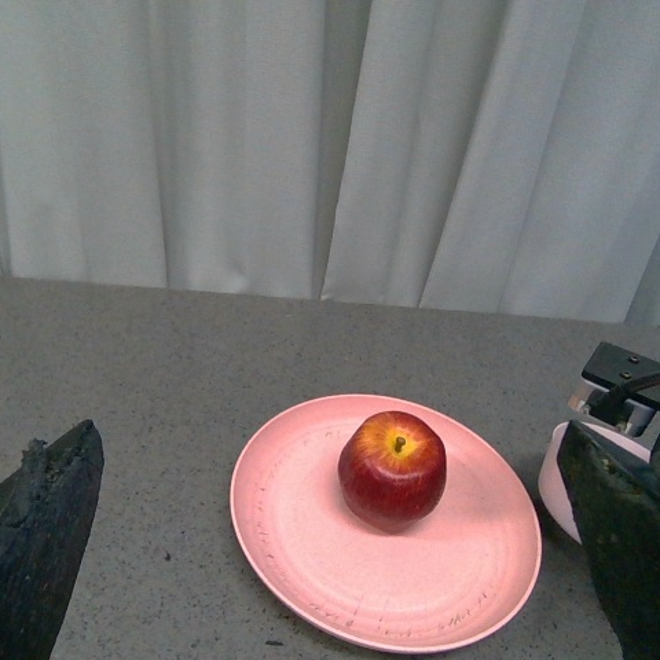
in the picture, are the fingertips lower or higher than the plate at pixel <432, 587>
In the picture, the fingertips appear higher than the plate at pixel <432, 587>.

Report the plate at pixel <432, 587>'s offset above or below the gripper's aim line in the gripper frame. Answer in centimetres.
It's 27.2 centimetres down in the gripper's frame.

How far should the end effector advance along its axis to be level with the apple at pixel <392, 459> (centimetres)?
The apple at pixel <392, 459> is 21.1 centimetres ahead.

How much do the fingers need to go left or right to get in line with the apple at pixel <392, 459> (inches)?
Maybe 2.9 inches to the right.

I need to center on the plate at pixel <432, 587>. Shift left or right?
Hmm, right.

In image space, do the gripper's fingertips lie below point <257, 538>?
No.

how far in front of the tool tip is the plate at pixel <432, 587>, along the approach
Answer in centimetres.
Around 16.2 centimetres to go.

